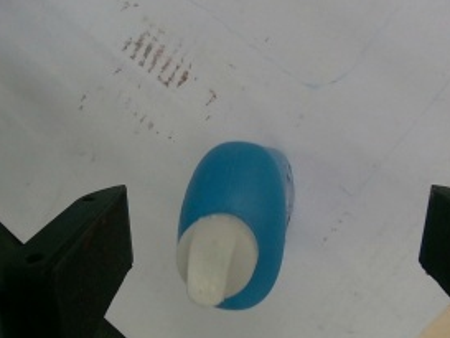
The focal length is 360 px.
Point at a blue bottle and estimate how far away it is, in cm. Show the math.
Pixel: (238, 198)
Edge pixels: (180, 215), (284, 235)
Apparent size = sqrt((284 - 180)^2 + (235 - 215)^2) = 106 px
True size ≈ 5.0 cm
Depth = focal length * true size / apparent size = 360 * 5.0 / 106 = 17.0 cm
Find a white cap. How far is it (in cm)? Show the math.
Pixel: (216, 249)
Edge pixels: (203, 217), (233, 294)
Apparent size = sqrt((233 - 203)^2 + (294 - 217)^2) = 83 px
True size ≈ 3.3 cm
Depth = focal length * true size / apparent size = 360 * 3.3 / 83 = 14.3 cm
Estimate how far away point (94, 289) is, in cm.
7.6
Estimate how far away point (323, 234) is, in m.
0.323
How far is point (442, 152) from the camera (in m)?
0.303
